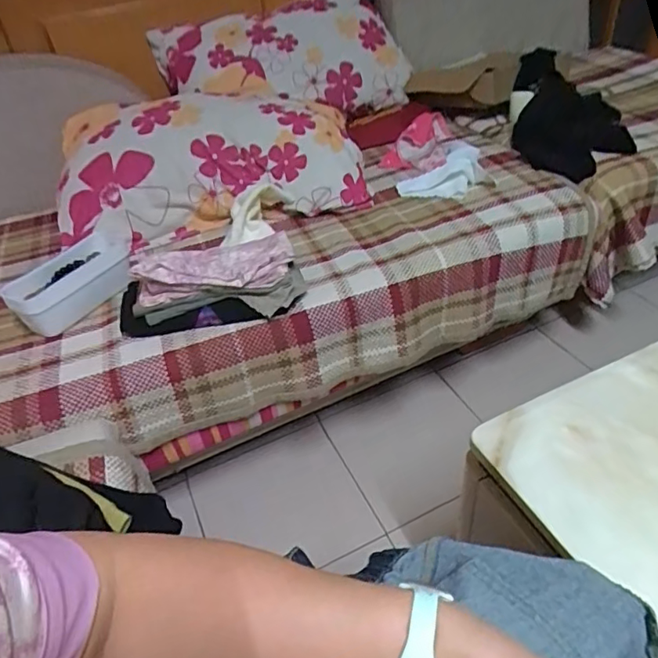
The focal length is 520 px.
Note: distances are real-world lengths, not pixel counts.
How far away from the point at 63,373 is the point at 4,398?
8.8cm

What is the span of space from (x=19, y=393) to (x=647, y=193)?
4.121 ft

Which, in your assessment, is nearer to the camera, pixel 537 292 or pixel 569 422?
pixel 569 422

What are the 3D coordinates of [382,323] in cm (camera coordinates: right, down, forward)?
(9.4, -0.9, 91.5)

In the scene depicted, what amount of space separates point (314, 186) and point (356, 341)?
383 millimetres

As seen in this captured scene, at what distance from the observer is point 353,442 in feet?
3.77

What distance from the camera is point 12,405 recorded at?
2.550ft

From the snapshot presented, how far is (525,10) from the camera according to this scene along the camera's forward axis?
148.5 centimetres

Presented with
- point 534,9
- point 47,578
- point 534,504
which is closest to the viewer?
point 47,578

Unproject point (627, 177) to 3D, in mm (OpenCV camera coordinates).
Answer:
(620, -315, 1086)

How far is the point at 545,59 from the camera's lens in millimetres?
1390

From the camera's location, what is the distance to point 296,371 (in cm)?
88.5

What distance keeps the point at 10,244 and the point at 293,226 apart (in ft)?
2.10

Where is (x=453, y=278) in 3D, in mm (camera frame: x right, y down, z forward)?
(226, -92, 947)

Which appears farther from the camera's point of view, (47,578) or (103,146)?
(103,146)

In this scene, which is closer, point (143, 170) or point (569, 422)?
point (569, 422)

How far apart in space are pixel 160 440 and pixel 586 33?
1762 millimetres

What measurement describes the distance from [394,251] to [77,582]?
2.606ft

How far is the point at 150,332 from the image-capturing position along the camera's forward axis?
857 millimetres

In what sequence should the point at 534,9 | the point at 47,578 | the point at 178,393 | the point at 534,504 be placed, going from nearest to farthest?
the point at 47,578, the point at 534,504, the point at 178,393, the point at 534,9

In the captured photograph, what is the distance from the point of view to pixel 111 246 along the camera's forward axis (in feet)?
3.13

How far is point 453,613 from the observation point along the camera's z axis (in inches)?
11.95

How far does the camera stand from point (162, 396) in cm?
81.0
